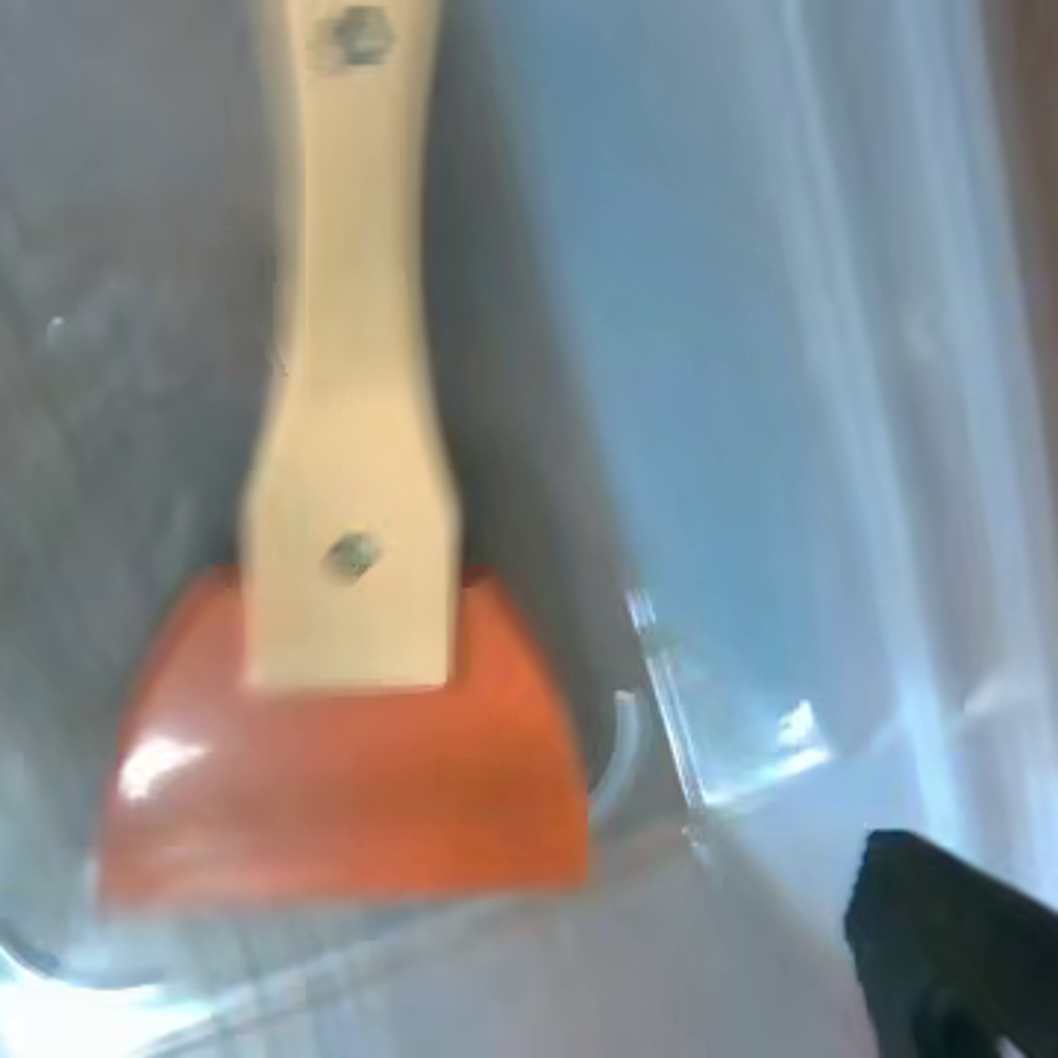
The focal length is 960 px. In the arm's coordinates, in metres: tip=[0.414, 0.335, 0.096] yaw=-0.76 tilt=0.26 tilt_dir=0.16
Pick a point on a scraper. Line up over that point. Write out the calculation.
Scraper: at (351, 589)
Going straight down, the gripper lands at: (321, 617)
Gap right in the image ≈ 0.006 m
Gap up in the image ≈ 0.006 m
Image right, in the arm's axes = (cos(yaw), sin(yaw)) = (cos(-0.76), sin(-0.76)) = (0.725, -0.689)
Image up, in the arm's axes = (-sin(yaw), cos(yaw)) = (0.689, 0.725)
Move = gap right * image right + gap up * image up = 0.006 * (0.725, -0.689) + 0.006 * (0.689, 0.725) = (0.008, 0.000) m
Target = tip + move = (0.414, 0.335) + (0.008, 0.000) = (0.422, 0.335) m
Length of the move = sqrt(0.008^2 + 0.000^2) = 0.008 m
Lined up to begin with (within 0.02 m)? 0.008 < 0.02, so yes
